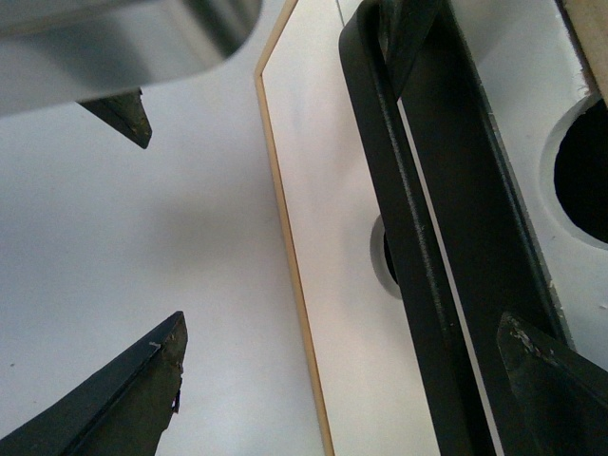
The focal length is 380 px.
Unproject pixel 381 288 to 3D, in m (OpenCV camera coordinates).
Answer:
(0.032, 0.023, 0.159)

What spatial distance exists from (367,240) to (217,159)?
133 mm

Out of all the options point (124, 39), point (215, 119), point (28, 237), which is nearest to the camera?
point (124, 39)

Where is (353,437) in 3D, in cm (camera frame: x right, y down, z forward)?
(2.6, 10.6, 19.5)

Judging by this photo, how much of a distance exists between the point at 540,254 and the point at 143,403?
10.1 cm

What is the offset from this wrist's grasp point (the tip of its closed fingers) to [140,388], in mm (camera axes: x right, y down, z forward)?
(-42, 10, -23)

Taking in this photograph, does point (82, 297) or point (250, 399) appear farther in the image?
point (250, 399)

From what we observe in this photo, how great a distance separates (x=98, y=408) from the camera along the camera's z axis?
6.6cm

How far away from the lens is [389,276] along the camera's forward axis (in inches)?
6.08

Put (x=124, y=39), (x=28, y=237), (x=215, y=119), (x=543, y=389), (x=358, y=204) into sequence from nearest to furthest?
(x=124, y=39) → (x=543, y=389) → (x=358, y=204) → (x=28, y=237) → (x=215, y=119)

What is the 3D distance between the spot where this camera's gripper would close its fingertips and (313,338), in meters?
0.135

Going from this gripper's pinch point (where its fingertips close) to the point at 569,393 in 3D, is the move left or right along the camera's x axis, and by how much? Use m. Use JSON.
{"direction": "right", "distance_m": 0.046}

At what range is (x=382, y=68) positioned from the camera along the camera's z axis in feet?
0.342

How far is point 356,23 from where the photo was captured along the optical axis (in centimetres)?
10.6

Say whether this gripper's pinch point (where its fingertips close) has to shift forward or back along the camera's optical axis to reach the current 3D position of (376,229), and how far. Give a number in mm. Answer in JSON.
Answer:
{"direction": "forward", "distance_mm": 58}

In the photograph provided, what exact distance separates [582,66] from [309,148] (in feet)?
0.437

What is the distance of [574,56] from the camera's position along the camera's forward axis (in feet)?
0.289

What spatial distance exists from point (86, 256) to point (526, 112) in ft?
0.698

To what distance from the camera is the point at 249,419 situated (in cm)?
21.8

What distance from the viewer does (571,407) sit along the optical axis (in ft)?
0.249

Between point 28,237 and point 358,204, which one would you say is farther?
point 28,237

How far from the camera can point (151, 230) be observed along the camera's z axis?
224 mm

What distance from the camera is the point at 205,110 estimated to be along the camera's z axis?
257 millimetres

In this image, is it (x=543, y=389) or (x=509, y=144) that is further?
(x=509, y=144)

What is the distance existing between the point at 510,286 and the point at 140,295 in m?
0.187

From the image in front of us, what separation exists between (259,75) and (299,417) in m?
0.230

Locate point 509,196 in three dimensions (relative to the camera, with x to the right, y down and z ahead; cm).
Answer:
(5.3, -0.9, 9.7)
